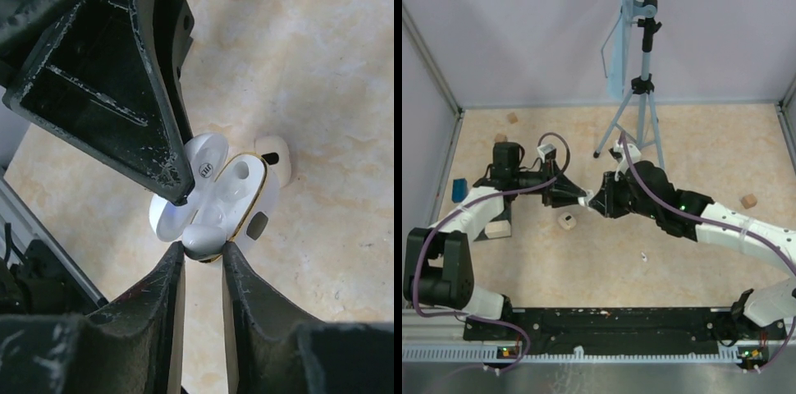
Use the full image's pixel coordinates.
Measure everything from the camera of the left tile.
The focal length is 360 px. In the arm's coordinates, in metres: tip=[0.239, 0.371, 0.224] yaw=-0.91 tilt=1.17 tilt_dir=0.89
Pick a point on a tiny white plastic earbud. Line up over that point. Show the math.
Tiny white plastic earbud: pixel (204, 239)
Going straight down, the gripper lands at: (205, 248)
Error right in the picture ≈ 0.002 m
Error up in the picture ≈ 0.004 m
Picture right, in the arm's axes = (cos(yaw), sin(yaw)) = (cos(-0.91), sin(-0.91)) = (0.614, -0.790)
Picture up, in the arm's axes = (-sin(yaw), cos(yaw)) = (0.790, 0.614)
Move = error right × picture right + error up × picture up = 0.002 × (0.614, -0.790) + 0.004 × (0.790, 0.614) = (0.004, 0.001) m
Target = tip + move = (0.239, 0.371) + (0.004, 0.001) = (0.243, 0.372) m
Length of the move = √(0.004² + 0.001²) = 0.004 m
Already lined up (within 0.02 m)? 0.004 < 0.02, so yes
